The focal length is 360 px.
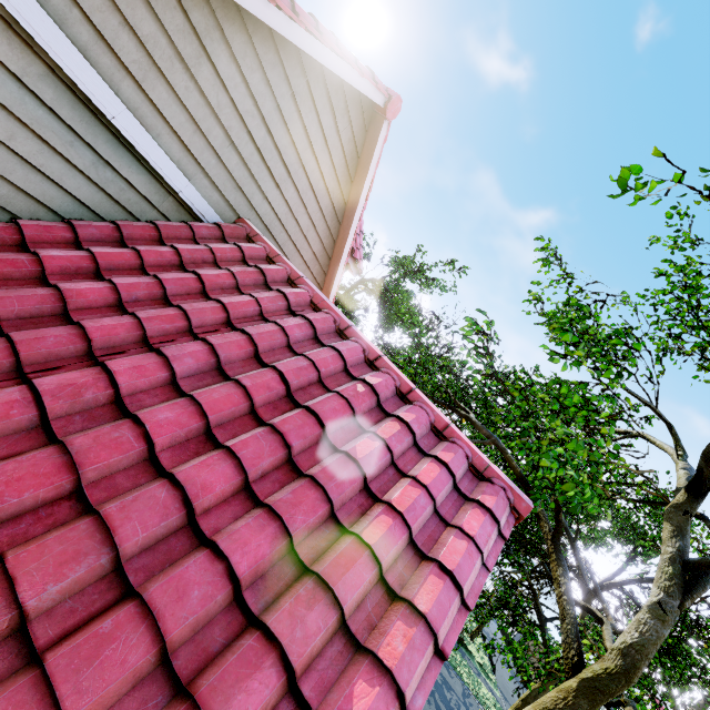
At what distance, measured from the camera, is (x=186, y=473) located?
245 cm

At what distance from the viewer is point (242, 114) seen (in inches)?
168

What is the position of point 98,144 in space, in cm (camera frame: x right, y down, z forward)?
(-256, -210, 354)

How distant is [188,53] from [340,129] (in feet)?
7.93

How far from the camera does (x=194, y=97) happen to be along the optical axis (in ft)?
12.5

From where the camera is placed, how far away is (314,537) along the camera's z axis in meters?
2.58

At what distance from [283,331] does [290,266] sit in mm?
1396

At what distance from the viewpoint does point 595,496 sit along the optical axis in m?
3.53

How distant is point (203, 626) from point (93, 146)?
168 inches

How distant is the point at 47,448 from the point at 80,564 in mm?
778

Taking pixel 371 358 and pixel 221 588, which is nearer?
pixel 221 588

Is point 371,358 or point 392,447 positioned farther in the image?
point 371,358

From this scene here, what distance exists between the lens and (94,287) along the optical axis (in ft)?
10.6

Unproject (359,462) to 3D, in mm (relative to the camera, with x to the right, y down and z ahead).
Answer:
(43, 930, 3084)

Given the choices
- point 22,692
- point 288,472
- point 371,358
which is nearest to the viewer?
point 22,692

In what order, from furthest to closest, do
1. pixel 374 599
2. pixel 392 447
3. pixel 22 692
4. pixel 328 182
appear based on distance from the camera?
pixel 328 182 > pixel 392 447 > pixel 374 599 > pixel 22 692

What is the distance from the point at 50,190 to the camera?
355cm

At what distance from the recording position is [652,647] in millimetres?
4684

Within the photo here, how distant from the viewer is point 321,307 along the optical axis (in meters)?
4.62

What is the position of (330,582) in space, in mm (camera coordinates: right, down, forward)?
(-163, 1491, 2322)

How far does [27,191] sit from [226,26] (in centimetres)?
255

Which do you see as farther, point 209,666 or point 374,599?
point 374,599

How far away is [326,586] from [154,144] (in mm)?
4524
